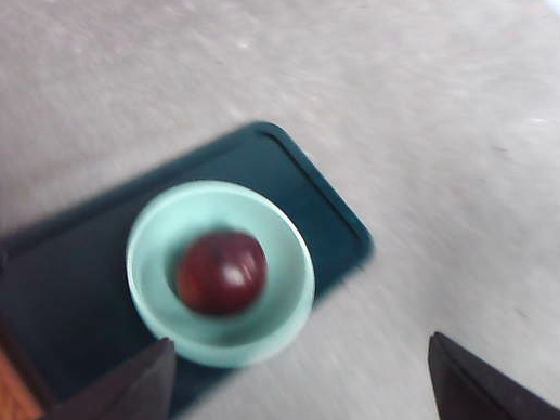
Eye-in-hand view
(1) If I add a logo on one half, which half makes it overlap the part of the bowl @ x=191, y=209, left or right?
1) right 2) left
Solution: 2
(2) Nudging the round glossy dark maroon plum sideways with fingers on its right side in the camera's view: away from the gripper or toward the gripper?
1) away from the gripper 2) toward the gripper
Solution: 1
